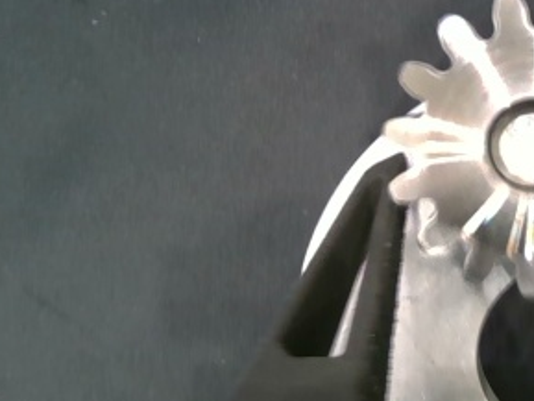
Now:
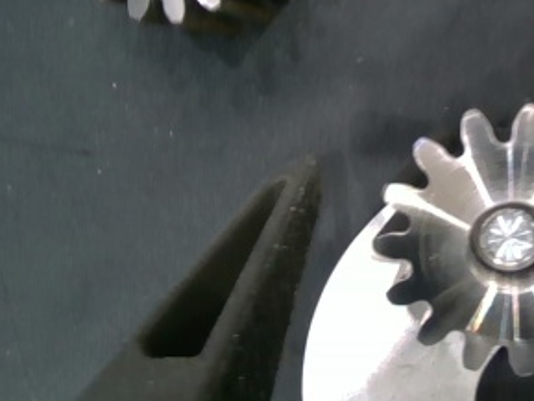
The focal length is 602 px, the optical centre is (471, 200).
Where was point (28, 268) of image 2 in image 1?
[10, 124]
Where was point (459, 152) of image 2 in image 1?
[488, 34]
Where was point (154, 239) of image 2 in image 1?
[147, 102]
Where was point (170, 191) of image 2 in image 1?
[170, 50]
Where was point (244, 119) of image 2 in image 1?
out of view
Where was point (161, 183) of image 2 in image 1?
[160, 41]
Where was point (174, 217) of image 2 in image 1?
[171, 79]
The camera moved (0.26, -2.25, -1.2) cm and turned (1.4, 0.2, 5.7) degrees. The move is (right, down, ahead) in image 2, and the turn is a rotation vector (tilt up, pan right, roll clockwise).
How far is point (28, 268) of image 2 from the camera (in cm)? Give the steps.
Match in image 1: (10, 124)
Lens distortion: too large to triangulate
Estimated depth: about 16.1 cm
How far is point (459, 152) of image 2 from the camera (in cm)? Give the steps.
Match in image 1: (488, 34)
Lens distortion: small
Without the rotation = (488, 34) rotated by (-1.4, -0.2, -5.7) degrees = (470, 49)
Parallax in y = 49 - 152 = -103 px
Pixels from centre = 49 - 200 = -151 px
Depth = (focal length * move down - pixels from centre * move ahead) / parallax = (602 * (-2.25) - (-151) * (-1.2)) / (-103) = (-1354.5 - 181.2) / (-103) = -1535.7 / (-103) = 14.9 cm
